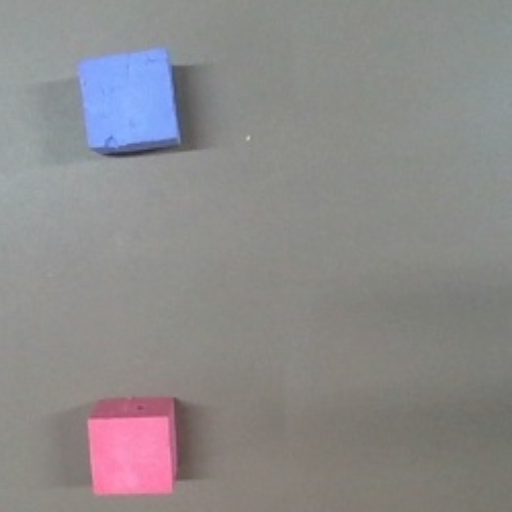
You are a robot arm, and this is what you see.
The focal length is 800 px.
Prompt: Width across the purple-blue cube @ (128,101), please. (in m) Roughly is fine.
Response: 0.06

Prompt: Distance, the pinkish-red cube @ (132,445) to the purple-blue cube @ (128,101) in m? Roughly is fine.
Response: 0.24

